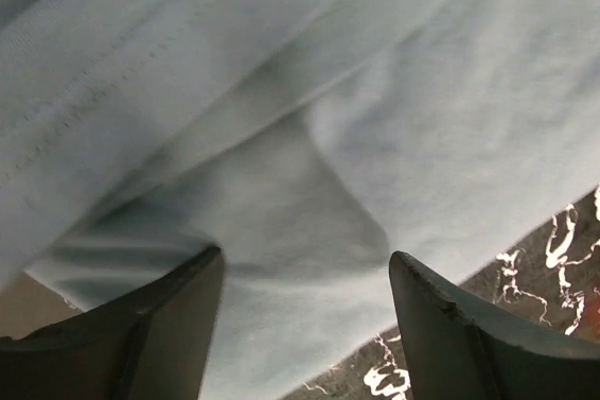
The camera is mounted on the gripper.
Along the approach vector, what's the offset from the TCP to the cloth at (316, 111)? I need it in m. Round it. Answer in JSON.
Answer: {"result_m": 0.02}
